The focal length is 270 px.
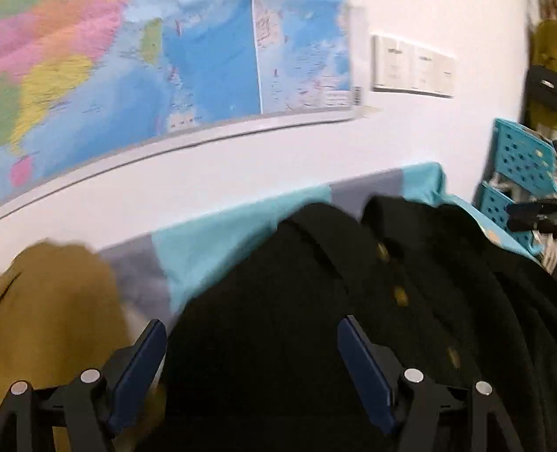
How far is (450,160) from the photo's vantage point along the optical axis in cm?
50.8

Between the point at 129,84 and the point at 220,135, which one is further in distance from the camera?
the point at 220,135

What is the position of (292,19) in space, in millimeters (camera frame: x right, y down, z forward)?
(22, -223, 228)

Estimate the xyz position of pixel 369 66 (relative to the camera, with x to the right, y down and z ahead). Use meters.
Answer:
(0.125, -0.212, 0.301)

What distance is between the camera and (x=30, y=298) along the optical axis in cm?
13.0

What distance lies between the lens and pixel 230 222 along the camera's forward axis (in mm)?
312

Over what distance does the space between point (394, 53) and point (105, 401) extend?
44.5 centimetres

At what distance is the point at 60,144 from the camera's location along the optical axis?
184 millimetres

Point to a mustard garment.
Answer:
(21, 335)

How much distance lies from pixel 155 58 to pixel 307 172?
0.226 metres

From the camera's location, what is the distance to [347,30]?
0.853ft

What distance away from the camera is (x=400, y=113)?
0.368 metres

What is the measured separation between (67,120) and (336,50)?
29.7cm

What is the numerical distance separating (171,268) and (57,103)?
0.220 m

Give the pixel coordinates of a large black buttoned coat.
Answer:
(293, 344)

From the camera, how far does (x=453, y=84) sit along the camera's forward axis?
390 millimetres

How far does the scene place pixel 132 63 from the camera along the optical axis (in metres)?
0.186

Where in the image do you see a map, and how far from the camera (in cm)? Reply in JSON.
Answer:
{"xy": [96, 58], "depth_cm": 16.4}

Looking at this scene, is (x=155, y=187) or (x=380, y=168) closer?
(x=155, y=187)

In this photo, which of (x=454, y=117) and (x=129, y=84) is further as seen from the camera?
(x=454, y=117)
